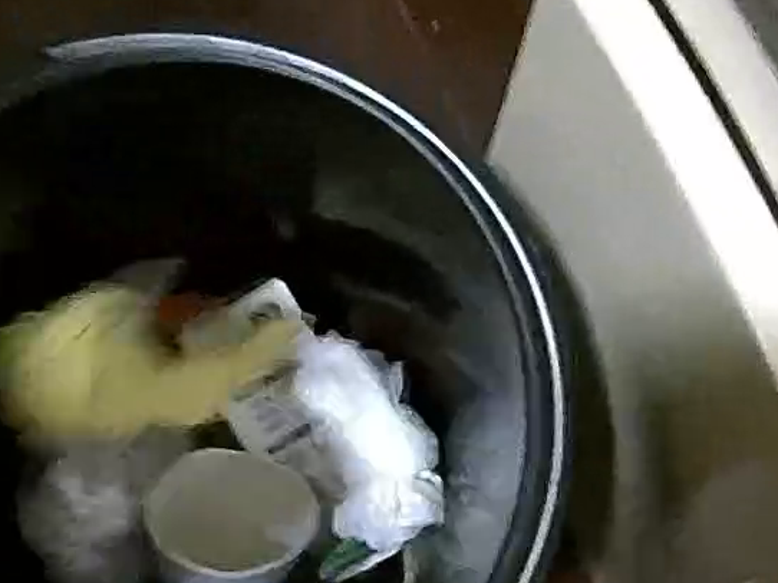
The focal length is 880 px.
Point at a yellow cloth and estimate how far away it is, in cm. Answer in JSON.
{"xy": [86, 366], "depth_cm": 33.9}
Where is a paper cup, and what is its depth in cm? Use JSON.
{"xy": [230, 521], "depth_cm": 35.2}
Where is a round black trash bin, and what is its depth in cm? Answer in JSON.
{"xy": [238, 158], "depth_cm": 33.4}
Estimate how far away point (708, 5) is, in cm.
18.4
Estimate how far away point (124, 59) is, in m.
0.266
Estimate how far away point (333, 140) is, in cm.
29.0
